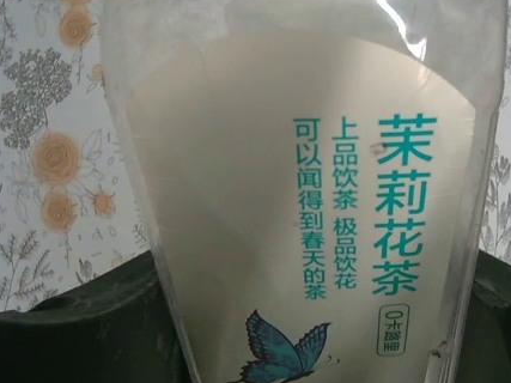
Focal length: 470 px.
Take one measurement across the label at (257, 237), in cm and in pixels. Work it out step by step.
True size ≈ 4.2 cm
Opposite edges: (152, 236), (451, 239)
Size in the image = √((451 − 152)² + (239 − 236)²) = 299 px
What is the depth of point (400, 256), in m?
0.064
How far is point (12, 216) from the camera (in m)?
0.373
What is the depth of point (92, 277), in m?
0.365
